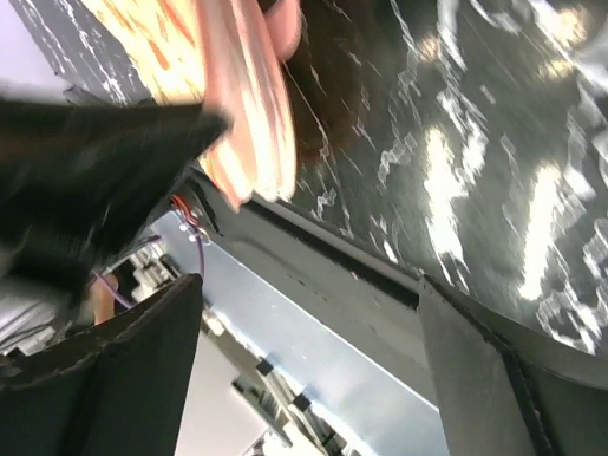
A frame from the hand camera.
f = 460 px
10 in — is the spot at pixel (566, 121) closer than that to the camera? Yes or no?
Yes

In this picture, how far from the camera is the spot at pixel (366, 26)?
179 mm

